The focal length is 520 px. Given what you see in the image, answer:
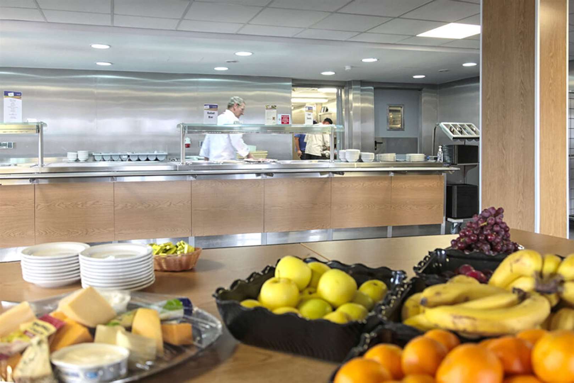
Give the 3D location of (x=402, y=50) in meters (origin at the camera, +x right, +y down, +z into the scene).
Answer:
(1.46, -1.77, 6.57)

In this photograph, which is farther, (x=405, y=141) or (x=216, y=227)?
(x=405, y=141)

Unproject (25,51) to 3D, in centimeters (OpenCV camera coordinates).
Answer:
(-318, -170, 634)

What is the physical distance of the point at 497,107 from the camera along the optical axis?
154 inches

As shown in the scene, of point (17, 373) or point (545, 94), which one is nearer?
point (17, 373)

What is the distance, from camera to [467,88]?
9211 millimetres

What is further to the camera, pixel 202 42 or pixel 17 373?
pixel 202 42

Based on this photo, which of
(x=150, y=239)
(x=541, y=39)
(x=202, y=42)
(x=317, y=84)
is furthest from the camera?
(x=317, y=84)

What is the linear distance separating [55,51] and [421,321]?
6611 mm

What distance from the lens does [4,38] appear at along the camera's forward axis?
5.54 meters

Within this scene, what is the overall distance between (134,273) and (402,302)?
0.68 metres

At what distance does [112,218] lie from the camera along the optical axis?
4.50 m

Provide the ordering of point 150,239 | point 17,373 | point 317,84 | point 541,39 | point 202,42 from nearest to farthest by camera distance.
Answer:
point 17,373 < point 541,39 < point 150,239 < point 202,42 < point 317,84

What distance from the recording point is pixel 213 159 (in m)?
6.14

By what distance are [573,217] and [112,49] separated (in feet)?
21.2

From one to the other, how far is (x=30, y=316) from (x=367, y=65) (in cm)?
725

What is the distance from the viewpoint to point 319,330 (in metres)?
0.86

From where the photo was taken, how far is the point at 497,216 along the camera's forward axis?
1.74 meters

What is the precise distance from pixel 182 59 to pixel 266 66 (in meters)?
1.29

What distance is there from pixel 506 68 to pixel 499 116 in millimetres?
354

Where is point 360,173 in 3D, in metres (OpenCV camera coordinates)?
(0.76, -0.19, 5.36)

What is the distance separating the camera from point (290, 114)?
8.80 meters

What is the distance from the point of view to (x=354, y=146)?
9477 mm
